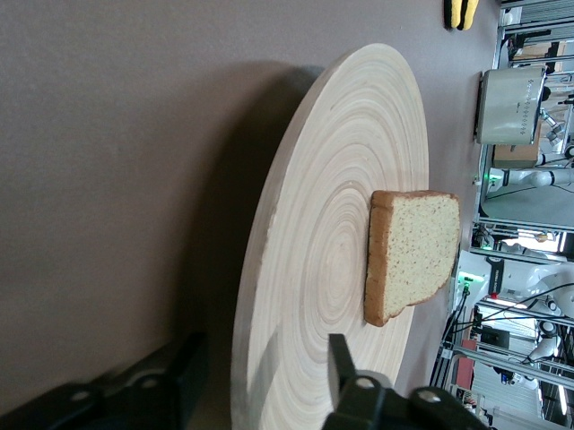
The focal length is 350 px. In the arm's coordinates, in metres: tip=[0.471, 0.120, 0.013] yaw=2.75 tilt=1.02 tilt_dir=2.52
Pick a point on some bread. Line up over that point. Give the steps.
Bread: pixel (415, 226)
Going straight down, the gripper lands at: (267, 350)
Gap right in the image ≈ 0.194 m
Gap up in the image ≈ 0.012 m
Image right, in the arm's axes = (cos(yaw), sin(yaw)) = (cos(2.75), sin(2.75)) = (-0.924, 0.382)
Image up, in the arm's axes = (-sin(yaw), cos(yaw)) = (-0.382, -0.924)
Move = gap right × image right + gap up × image up = 0.194 × (-0.924, 0.382) + 0.012 × (-0.382, -0.924) = (-0.184, 0.063) m
Goal = tip + move = (0.471, 0.120) + (-0.184, 0.063) = (0.287, 0.183) m
Length of the move = √((-0.184)² + 0.063²) = 0.194 m
Lined up to begin with (within 0.02 m)? 0.194 ≥ 0.02, so no
